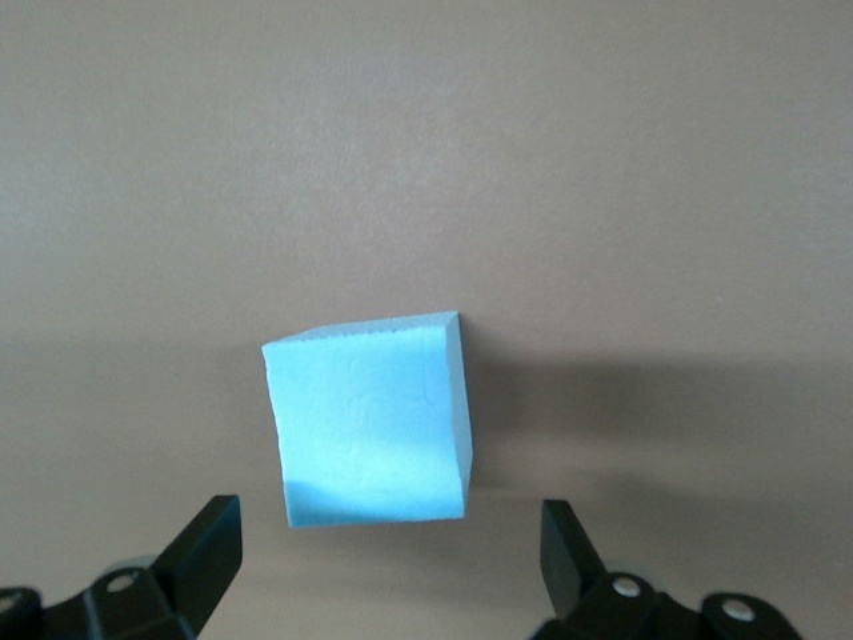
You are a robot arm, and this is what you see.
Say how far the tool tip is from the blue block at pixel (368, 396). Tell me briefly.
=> Around 3.7 cm, I'd say.
